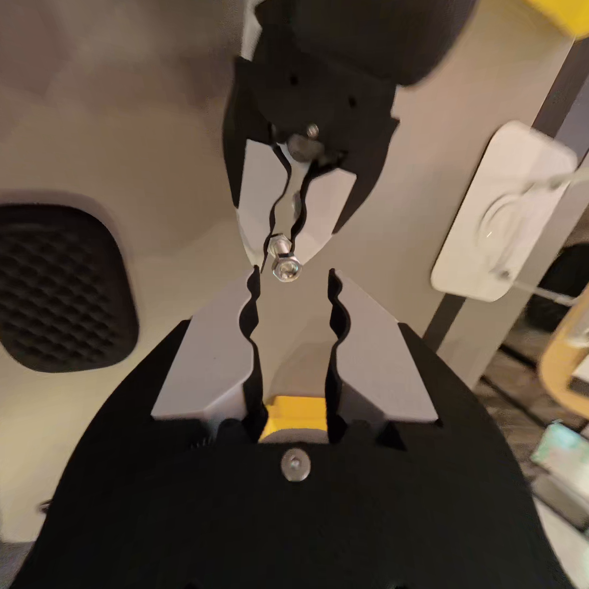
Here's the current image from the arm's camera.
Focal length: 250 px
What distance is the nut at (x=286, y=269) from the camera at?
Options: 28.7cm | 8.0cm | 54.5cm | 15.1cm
15.1cm
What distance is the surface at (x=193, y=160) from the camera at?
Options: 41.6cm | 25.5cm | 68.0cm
25.5cm
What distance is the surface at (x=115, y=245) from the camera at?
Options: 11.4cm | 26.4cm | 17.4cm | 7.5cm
26.4cm
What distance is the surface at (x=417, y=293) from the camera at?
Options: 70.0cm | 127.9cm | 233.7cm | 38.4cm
38.4cm
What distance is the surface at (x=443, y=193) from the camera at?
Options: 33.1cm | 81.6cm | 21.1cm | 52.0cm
33.1cm
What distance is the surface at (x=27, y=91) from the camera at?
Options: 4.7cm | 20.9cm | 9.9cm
20.9cm
